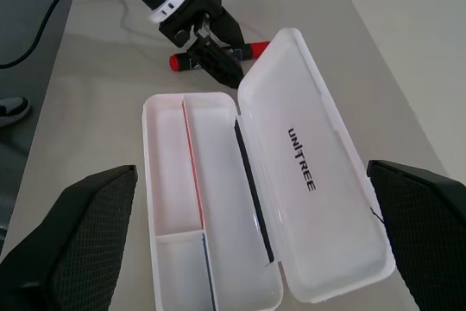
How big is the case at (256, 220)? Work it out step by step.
Actual span ≈ 18.9 cm
Edge pixels: (220, 93), (280, 302)
Span in pixels = √((280 − 220)² + (302 − 93)²) = 217 px
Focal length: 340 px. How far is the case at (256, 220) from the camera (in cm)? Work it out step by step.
Distance from the camera = focal length × actual span / span in pixels = 340 × 18.9 / 217 = 29.6 cm
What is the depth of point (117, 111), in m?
0.32
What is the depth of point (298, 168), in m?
0.24
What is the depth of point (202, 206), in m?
0.28
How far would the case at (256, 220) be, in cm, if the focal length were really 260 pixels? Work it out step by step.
Distance from the camera = focal length × actual span / span in pixels = 260 × 18.9 / 217 = 22.6 cm
